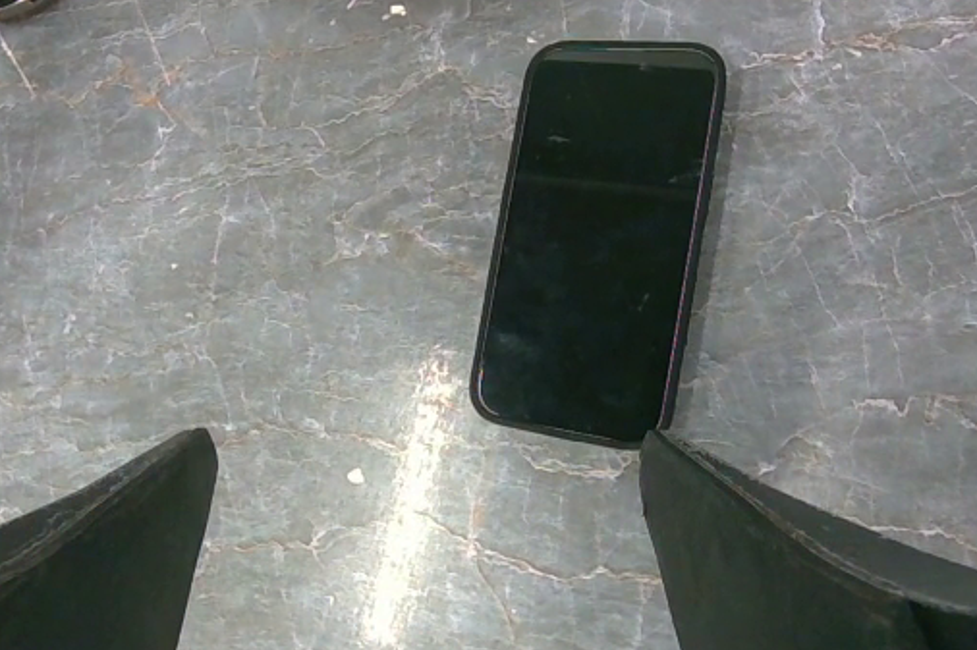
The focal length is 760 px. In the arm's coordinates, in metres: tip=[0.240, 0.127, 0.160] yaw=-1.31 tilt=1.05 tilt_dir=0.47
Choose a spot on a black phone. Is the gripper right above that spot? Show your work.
Black phone: pixel (586, 311)
Where the gripper would land: (564, 451)
Error right in the image ≈ 0.011 m
Error up in the image ≈ 0.051 m
Image right, in the arm's axes = (cos(yaw), sin(yaw)) = (cos(-1.31), sin(-1.31)) = (0.258, -0.966)
Image up, in the arm's axes = (-sin(yaw), cos(yaw)) = (0.966, 0.258)
Move = error right · image right + error up · image up = 0.011 · (0.258, -0.966) + 0.051 · (0.966, 0.258) = (0.052, 0.003) m
Target = tip + move = (0.240, 0.127) + (0.052, 0.003) = (0.292, 0.130) m
Distance to move = √(0.052² + 0.003²) = 0.052 m
Lined up (within 0.02 m)? 0.052 ≥ 0.02, so no
